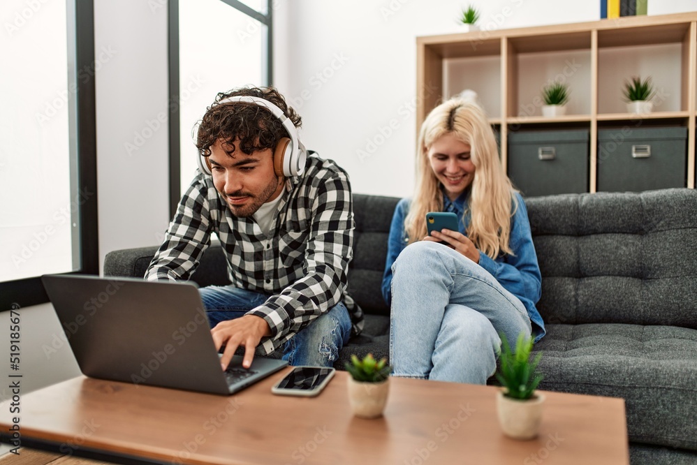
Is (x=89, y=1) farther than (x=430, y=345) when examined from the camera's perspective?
Yes

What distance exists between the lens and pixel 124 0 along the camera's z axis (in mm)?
2252

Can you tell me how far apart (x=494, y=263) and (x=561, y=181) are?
1.29 m

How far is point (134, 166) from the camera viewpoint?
7.64 ft

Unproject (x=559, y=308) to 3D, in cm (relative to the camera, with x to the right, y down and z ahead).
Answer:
(68, 24, 194)

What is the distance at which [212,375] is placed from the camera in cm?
98

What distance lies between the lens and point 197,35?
2.81m

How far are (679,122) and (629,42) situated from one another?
1.55ft

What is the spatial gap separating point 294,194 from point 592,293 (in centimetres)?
101

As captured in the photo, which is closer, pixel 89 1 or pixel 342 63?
pixel 89 1

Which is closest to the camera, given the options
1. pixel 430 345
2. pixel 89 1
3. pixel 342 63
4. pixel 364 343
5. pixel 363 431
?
pixel 363 431

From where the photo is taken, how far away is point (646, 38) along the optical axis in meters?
2.89

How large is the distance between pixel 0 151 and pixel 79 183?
28 centimetres

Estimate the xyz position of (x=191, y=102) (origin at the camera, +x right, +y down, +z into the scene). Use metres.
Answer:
(-0.71, -0.59, 2.74)

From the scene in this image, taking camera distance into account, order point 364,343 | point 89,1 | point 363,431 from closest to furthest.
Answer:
1. point 363,431
2. point 364,343
3. point 89,1

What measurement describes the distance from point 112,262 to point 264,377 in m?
0.83

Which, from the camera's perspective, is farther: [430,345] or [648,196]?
[648,196]

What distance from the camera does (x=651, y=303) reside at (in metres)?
1.86

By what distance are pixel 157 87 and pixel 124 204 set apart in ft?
1.70

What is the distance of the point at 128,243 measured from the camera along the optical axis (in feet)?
7.61

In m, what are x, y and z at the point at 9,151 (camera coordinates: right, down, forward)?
(-1.05, -0.25, 1.86)

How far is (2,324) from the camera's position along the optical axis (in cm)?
179

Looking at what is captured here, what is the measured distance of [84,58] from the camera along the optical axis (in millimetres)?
2065
